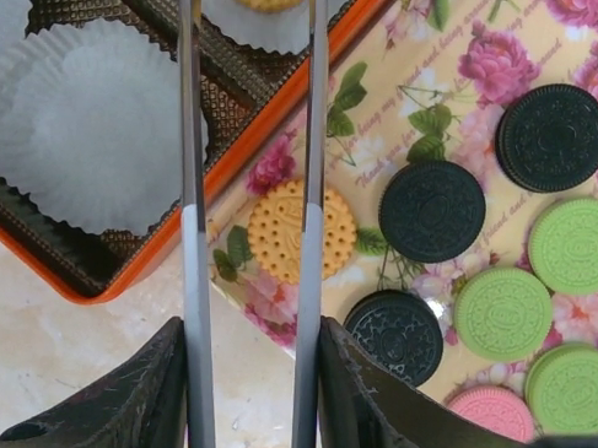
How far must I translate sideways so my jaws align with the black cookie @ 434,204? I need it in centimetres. Around 7.6cm right.
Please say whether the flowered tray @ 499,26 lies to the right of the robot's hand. Yes.
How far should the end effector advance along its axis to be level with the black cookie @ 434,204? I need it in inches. 3.4in ahead.
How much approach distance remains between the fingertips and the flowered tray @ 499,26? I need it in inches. 5.9in ahead.
